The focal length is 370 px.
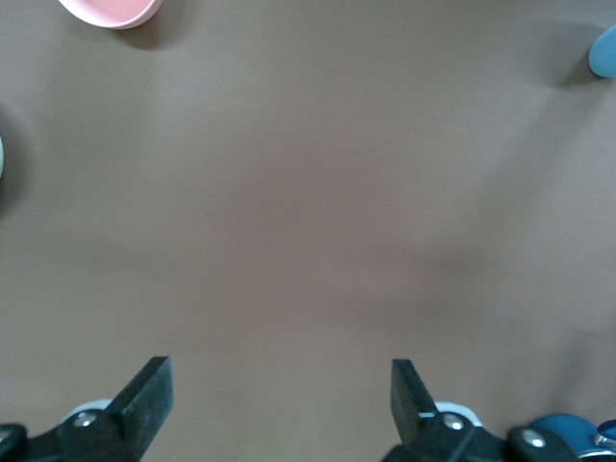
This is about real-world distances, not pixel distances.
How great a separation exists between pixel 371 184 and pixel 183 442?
1.706 ft

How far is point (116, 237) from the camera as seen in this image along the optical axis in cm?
53.8

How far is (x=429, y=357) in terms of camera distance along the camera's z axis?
578 mm

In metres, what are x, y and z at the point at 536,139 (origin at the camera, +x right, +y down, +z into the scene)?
(0.310, -0.128, 0.506)

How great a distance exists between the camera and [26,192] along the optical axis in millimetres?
523

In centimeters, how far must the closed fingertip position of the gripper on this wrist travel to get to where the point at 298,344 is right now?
42.5

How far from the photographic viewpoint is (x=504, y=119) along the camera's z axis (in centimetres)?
50.0

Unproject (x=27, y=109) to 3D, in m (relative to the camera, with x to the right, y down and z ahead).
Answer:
(-0.383, -0.167, 0.499)

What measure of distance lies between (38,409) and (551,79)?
3.003 feet

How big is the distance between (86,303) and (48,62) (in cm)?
34.1

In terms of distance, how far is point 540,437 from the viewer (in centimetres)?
9.4

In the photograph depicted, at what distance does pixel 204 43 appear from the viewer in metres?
0.48

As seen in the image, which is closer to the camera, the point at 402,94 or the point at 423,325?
the point at 402,94

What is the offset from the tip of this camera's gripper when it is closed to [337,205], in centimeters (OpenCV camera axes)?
(4.9, -9.8, 36.2)

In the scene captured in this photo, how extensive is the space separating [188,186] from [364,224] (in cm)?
25.4

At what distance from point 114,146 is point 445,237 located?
48.2 cm

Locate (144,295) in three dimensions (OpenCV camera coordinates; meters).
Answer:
(-0.249, 0.095, 0.558)

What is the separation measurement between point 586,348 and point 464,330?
19.8 centimetres

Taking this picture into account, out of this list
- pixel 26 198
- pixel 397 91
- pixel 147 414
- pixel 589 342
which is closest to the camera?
pixel 147 414

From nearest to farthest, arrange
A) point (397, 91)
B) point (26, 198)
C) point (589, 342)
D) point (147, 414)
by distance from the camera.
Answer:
point (147, 414)
point (397, 91)
point (26, 198)
point (589, 342)

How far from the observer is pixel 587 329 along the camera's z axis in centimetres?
56.8

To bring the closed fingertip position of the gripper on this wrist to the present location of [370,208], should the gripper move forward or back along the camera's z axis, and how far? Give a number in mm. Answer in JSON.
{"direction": "forward", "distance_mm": 362}

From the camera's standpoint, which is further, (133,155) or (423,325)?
(423,325)

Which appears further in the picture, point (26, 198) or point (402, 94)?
point (26, 198)

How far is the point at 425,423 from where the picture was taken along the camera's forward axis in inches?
4.33

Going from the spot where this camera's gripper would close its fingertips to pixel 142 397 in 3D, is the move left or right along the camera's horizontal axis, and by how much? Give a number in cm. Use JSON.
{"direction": "left", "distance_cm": 4.5}

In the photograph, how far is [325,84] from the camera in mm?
491
